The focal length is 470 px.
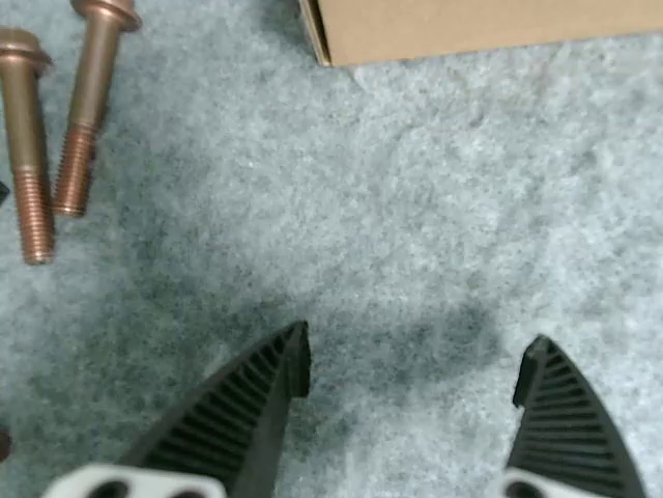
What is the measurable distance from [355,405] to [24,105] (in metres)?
0.14

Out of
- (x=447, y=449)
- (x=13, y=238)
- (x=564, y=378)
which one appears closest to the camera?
(x=564, y=378)

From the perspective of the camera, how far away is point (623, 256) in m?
0.13

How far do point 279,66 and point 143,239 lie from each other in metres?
0.07

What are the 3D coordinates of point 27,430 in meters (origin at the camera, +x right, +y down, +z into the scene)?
(-0.096, 0.055, 0.141)

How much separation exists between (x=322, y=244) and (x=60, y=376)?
89 millimetres

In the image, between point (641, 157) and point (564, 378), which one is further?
point (641, 157)

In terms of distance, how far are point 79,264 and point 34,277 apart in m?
0.01

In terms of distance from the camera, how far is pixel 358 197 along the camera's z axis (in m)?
0.14

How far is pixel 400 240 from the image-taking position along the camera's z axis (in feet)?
0.46

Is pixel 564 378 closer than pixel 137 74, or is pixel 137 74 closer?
pixel 564 378

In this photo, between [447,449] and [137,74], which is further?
[137,74]

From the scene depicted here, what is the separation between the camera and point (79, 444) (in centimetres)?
13.9

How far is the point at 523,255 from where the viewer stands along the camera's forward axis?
136 millimetres

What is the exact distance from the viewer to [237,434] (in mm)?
89

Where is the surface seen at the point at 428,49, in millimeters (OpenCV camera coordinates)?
(26, -61, 142)

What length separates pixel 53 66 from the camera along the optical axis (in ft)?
0.52

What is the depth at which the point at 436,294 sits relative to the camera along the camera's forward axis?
0.446ft

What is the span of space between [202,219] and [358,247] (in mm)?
49

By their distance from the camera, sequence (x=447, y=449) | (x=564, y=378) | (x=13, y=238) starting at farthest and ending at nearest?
(x=13, y=238) → (x=447, y=449) → (x=564, y=378)

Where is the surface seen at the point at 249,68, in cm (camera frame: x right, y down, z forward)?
(-3.0, -5.8, 15.0)

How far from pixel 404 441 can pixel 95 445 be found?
0.09 metres

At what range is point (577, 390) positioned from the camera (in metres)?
0.10
